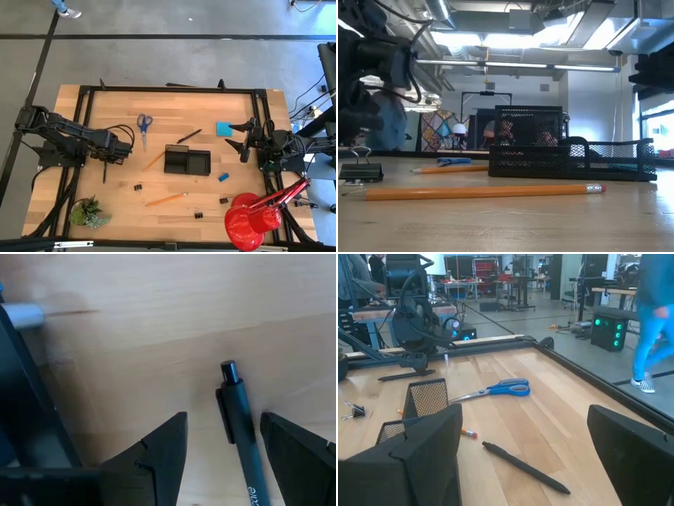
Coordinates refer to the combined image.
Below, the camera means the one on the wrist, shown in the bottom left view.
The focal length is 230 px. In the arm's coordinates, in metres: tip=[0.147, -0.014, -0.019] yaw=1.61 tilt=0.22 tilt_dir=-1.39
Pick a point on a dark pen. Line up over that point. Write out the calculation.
Dark pen: at (240, 428)
Spot straight below the gripper: (220, 421)
Offset right in the image ≈ 0.010 m
Offset up in the image ≈ 0.003 m
Image right, in the arm's axes = (cos(yaw), sin(yaw)) = (cos(1.61), sin(1.61)) = (-0.039, 0.999)
Image up, in the arm's axes = (-sin(yaw), cos(yaw)) = (-0.999, -0.039)
Move = offset right × image right + offset up × image up = 0.010 × (-0.039, 0.999) + 0.003 × (-0.999, -0.039) = (-0.003, 0.010) m
Target = tip + move = (0.147, -0.014) + (-0.003, 0.010) = (0.144, -0.004) m
Distance to move = √((-0.003)² + 0.010²) = 0.010 m
Lined up already (within 0.02 m)? 0.010 < 0.02, so yes
